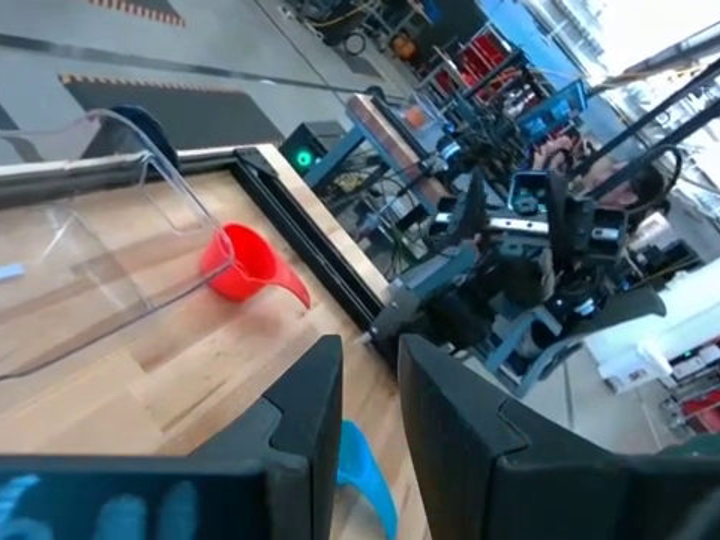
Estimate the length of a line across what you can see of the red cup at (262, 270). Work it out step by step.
True size ≈ 6.8 cm
Opposite edges: (242, 300), (275, 251)
Size in pixels = sqrt((275 - 242)^2 + (300 - 251)^2) = 59 px
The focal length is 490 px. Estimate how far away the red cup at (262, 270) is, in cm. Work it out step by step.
Distance = focal length * true size / size in pixels = 490 * 6.8 / 59 = 56.5 cm
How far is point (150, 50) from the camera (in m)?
2.68
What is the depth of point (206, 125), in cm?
261.0
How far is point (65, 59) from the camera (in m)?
2.09
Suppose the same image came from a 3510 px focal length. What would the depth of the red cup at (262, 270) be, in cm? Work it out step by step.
Distance = focal length * true size / size in pixels = 3510 * 6.8 / 59 = 404.5 cm
